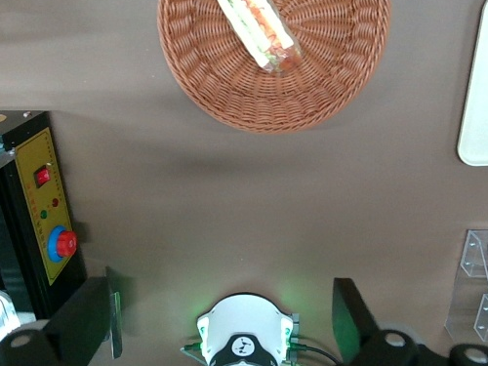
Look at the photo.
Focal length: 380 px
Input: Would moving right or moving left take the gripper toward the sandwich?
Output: Right.
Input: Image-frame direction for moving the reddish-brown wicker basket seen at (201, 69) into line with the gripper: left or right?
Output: Right.
